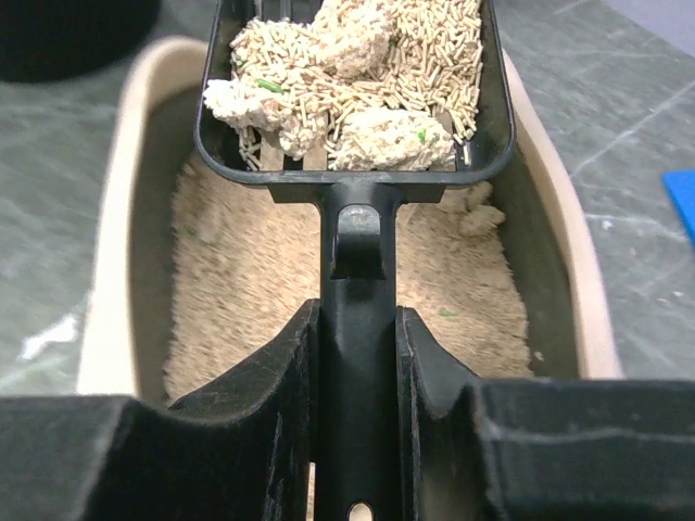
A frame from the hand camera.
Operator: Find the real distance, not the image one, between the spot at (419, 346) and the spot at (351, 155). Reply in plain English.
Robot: roughly 8.2 cm
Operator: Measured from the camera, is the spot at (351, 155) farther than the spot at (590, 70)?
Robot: no
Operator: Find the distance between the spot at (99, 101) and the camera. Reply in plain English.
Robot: The spot at (99, 101) sits about 38.6 cm away.
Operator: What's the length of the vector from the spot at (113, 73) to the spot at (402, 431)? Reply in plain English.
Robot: The distance is about 40.3 cm.
